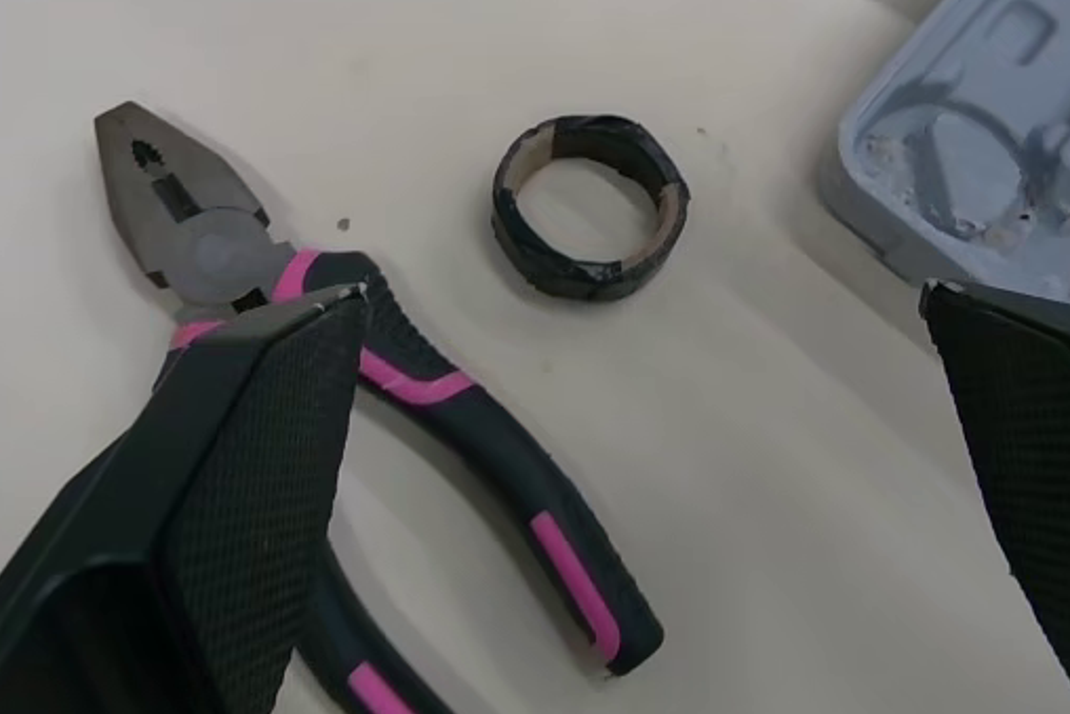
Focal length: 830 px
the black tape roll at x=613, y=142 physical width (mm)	42
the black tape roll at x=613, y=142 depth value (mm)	191
